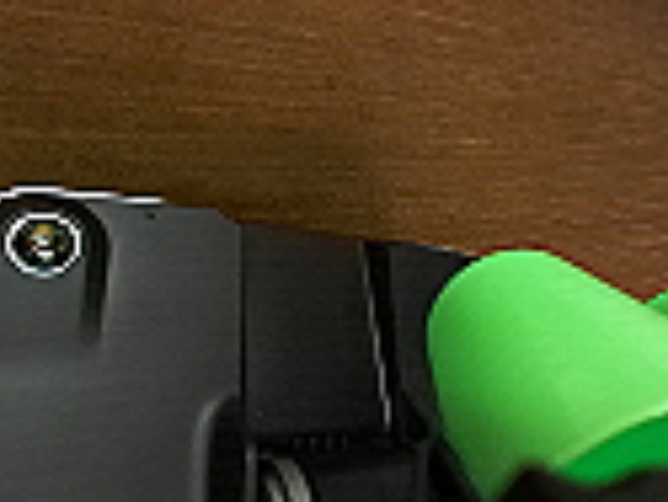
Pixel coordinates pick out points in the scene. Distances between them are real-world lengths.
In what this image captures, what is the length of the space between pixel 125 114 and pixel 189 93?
0.360 feet

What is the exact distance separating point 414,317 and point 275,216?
357 millimetres

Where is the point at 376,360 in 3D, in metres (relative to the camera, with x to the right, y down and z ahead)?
(0.054, 0.137, 0.602)

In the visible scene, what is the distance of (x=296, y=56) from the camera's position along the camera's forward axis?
3.050ft

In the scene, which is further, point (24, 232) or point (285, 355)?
point (285, 355)

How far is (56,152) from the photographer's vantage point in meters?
0.734

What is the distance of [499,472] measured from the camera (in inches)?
5.75

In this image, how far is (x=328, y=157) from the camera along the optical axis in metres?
0.934

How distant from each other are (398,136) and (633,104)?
2.525 ft

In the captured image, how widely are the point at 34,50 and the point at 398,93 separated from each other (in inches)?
25.53

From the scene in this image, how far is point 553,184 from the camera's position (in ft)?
3.818

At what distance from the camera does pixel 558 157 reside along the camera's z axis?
1188mm

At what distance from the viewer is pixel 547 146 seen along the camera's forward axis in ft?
3.898

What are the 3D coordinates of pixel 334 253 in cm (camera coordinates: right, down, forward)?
(0.1, 0.3, 61.6)

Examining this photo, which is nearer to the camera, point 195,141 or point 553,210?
point 195,141

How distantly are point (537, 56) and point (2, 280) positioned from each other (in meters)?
1.258

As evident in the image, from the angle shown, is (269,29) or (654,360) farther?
(269,29)

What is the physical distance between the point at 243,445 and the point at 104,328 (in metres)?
0.160

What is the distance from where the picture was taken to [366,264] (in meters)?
0.635

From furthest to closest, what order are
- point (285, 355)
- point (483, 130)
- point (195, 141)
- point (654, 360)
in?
point (483, 130) > point (195, 141) > point (285, 355) > point (654, 360)

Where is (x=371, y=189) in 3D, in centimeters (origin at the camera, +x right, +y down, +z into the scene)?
(7.6, -12.3, 96.7)

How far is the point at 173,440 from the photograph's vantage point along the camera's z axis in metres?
0.433

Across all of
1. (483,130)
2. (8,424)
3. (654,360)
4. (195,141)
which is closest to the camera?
(654,360)
